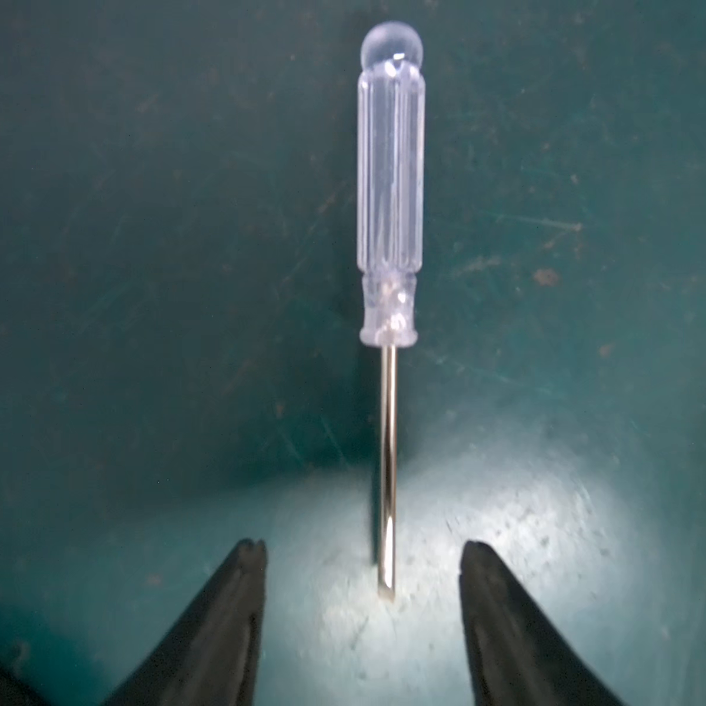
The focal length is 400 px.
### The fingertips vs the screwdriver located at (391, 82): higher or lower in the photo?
In the photo, the fingertips appear lower than the screwdriver located at (391, 82).

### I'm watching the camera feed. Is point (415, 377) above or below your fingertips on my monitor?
In the image, point (415, 377) is above the fingertips.

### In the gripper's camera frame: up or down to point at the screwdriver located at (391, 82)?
Go up.

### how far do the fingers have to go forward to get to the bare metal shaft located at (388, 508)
It's 2.1 centimetres.

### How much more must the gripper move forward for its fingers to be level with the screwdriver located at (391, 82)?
Roughly 5.6 centimetres ahead of the tips.

